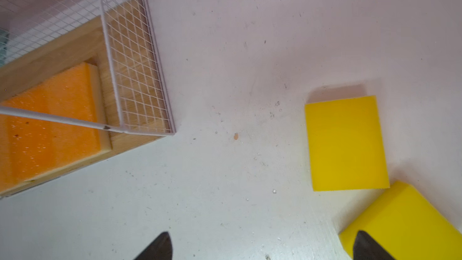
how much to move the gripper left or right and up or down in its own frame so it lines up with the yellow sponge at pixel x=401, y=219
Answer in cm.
It's 13 cm right and 7 cm down.
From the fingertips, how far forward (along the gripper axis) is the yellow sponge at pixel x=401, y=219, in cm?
Approximately 7 cm.
